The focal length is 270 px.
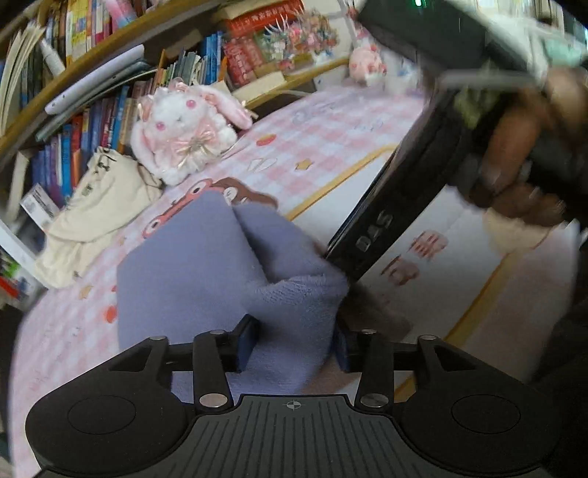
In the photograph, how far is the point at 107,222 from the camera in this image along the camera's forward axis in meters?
0.432

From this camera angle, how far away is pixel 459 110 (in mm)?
81

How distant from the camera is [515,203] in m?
0.108

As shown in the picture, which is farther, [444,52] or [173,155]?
[173,155]

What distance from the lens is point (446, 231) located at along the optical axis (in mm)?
213

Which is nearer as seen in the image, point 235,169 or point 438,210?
point 438,210

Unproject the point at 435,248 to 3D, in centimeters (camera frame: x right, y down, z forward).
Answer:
(11.6, -0.4, 20.7)

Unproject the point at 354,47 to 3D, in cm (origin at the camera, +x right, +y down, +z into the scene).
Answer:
(14.9, -51.6, 53.6)

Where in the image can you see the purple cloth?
[206, 265]

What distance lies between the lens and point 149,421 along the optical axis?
4.8cm

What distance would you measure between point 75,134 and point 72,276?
0.305m

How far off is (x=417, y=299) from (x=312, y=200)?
0.529 feet

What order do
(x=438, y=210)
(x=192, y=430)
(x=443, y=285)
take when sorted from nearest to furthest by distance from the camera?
(x=192, y=430) < (x=443, y=285) < (x=438, y=210)

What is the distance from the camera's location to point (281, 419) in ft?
0.178

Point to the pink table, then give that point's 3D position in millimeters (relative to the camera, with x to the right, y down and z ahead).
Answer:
(331, 125), at (59, -207, 409)

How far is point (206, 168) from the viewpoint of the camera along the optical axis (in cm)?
45.9

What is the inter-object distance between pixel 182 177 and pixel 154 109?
13.8cm

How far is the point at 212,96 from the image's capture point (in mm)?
419

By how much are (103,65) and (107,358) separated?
0.470m
